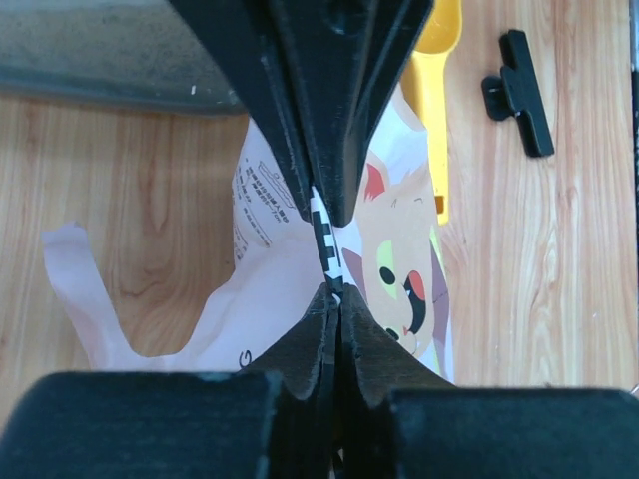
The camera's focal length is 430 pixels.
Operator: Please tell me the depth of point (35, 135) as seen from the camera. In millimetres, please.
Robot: The distance from the camera to point (35, 135) is 288 millimetres.
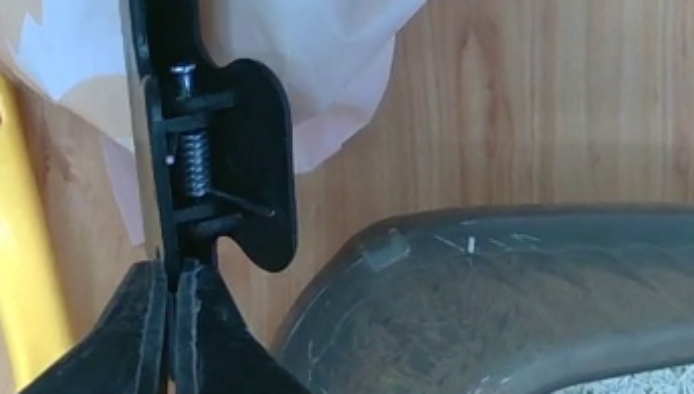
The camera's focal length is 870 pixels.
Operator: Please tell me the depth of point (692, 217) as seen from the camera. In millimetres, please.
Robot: The distance from the camera to point (692, 217) is 287 millimetres.
